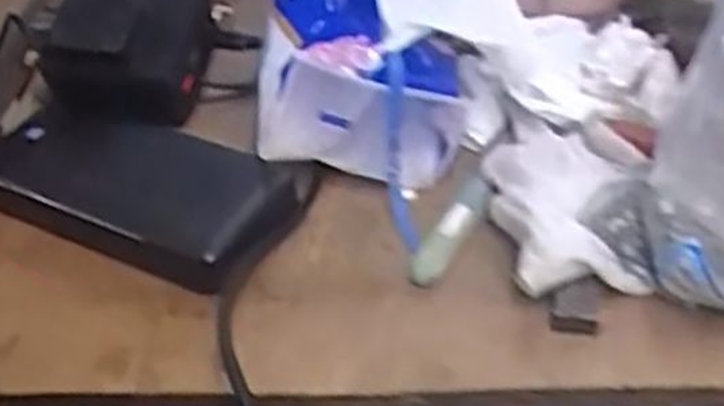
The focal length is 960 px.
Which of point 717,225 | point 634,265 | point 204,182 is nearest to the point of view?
point 717,225

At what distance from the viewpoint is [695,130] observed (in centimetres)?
38.1

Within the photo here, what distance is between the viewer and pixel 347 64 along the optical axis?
427 millimetres

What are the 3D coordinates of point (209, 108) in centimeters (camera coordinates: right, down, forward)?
(-8.4, -5.2, 52.8)

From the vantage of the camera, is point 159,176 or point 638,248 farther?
point 159,176

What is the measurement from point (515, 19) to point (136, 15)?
0.639 ft

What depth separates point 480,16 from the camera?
508mm

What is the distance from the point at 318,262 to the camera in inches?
16.91

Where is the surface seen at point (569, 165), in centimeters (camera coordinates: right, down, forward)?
(9.3, -1.7, 44.2)

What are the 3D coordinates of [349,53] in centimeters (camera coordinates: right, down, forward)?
(-0.6, -6.7, 42.8)

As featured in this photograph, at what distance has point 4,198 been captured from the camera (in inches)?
18.13

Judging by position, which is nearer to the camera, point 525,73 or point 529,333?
point 529,333

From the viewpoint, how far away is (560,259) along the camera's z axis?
1.288ft

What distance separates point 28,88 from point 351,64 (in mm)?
224

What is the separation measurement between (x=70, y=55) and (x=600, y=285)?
279 mm

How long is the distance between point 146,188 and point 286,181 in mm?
67

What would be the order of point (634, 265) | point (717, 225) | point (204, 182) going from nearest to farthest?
point (717, 225)
point (634, 265)
point (204, 182)

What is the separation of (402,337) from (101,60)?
0.677ft

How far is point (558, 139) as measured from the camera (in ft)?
1.497

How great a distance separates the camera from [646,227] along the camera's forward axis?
15.65 inches

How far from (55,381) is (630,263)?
0.794 ft

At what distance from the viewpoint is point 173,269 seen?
16.70 inches

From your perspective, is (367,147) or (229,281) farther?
(367,147)
